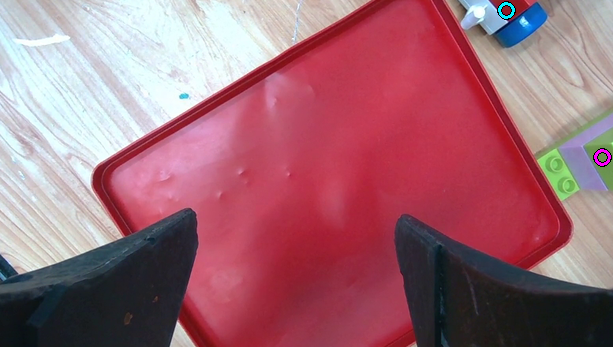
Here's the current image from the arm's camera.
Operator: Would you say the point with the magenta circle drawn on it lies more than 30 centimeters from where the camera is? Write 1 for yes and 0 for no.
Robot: 0
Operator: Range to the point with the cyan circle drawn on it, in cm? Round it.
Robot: 19 centimeters
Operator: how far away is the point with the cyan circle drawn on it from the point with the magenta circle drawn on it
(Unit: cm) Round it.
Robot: 10 centimeters
